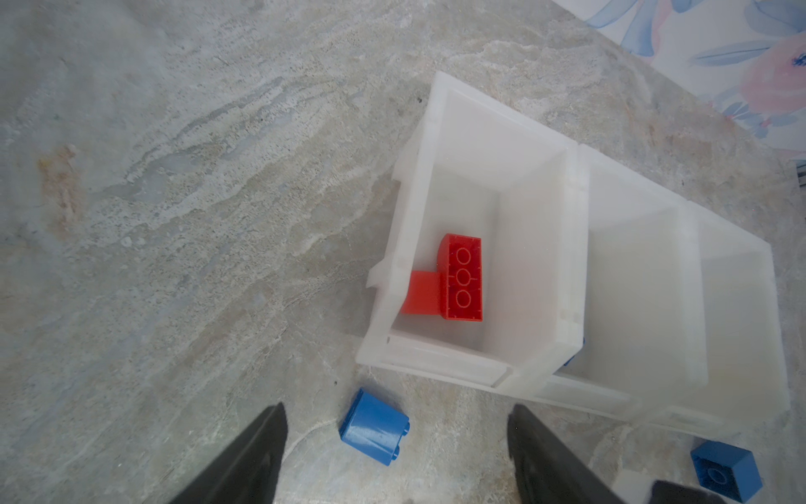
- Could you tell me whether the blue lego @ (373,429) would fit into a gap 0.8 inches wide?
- nope
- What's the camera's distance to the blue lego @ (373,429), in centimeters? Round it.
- ~19 centimeters
